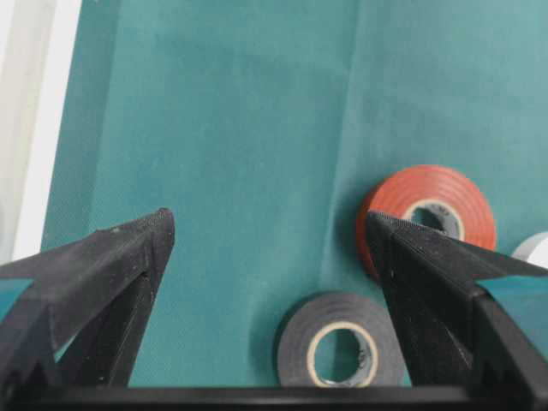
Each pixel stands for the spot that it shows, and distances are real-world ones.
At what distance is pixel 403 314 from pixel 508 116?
9.19 inches

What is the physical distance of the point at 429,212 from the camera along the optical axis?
311 mm

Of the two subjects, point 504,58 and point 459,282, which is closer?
point 459,282

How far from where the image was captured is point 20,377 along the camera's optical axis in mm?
88

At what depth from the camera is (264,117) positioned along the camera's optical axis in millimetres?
301

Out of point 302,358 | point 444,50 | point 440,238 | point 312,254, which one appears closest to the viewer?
point 440,238

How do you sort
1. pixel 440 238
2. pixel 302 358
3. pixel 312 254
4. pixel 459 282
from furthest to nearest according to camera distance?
pixel 312 254 > pixel 302 358 > pixel 440 238 > pixel 459 282

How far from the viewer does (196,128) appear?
0.294 metres

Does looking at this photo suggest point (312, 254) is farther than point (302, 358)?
Yes

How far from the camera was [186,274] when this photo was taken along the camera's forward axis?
0.285m

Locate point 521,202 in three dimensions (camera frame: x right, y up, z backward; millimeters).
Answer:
(153, -1, -324)

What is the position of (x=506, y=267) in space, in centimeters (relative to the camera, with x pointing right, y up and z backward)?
(4.9, -1.4, -11.0)

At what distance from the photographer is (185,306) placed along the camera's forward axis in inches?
11.14

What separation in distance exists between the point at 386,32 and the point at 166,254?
22.2 cm

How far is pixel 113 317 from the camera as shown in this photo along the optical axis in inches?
5.27

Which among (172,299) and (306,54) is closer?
(172,299)

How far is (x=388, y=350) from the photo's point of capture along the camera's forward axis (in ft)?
0.918

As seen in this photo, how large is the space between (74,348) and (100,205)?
0.533ft

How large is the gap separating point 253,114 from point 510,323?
0.226 metres

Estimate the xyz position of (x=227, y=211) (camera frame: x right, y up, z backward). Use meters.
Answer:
(-0.021, -0.006, -0.292)

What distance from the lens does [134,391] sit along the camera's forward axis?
7.7 centimetres

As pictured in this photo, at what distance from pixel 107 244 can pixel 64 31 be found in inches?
6.33

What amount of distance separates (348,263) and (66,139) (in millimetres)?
164
